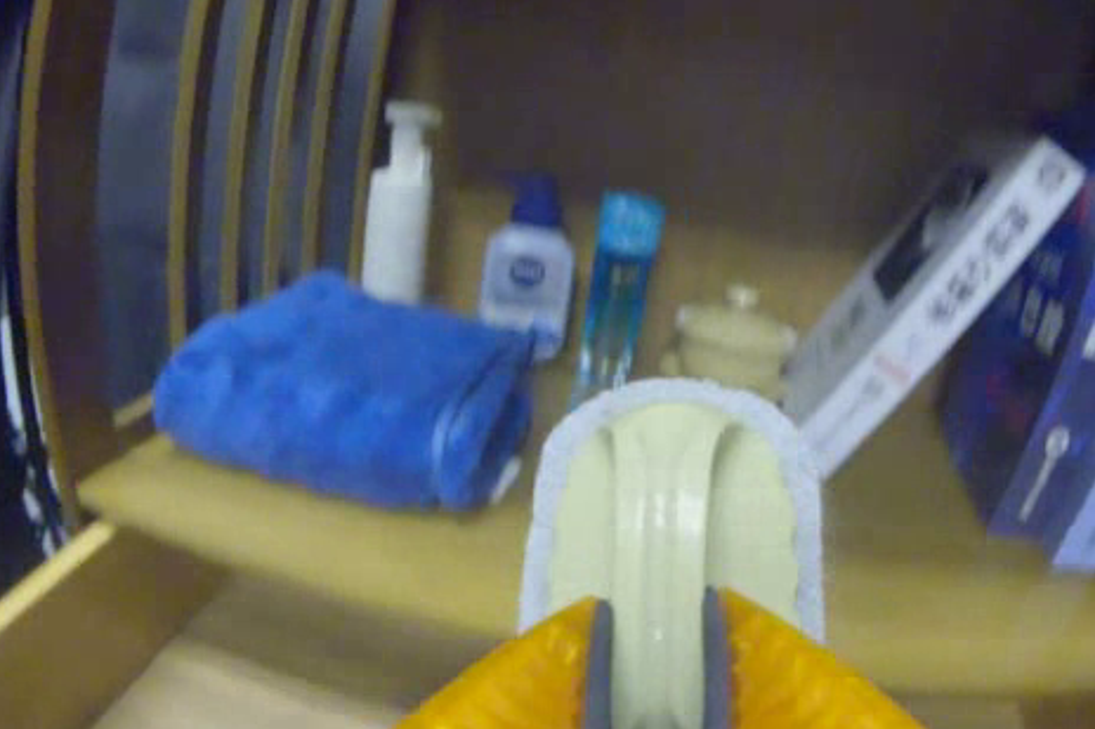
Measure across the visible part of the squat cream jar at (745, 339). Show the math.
Actual size ≈ 7.9 cm
Edges: (673, 321), (792, 351)
Size in pixels = sqrt((792 - 673)^2 + (351 - 321)^2) = 123 px
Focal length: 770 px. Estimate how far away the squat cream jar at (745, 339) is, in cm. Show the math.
Depth = focal length * actual size / size in pixels = 770 * 7.9 / 123 = 49.5 cm
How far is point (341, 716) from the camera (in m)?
0.321
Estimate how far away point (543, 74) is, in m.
0.543
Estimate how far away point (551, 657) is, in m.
0.116
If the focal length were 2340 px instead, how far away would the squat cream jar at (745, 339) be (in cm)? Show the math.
Depth = focal length * actual size / size in pixels = 2340 * 7.9 / 123 = 150.3 cm
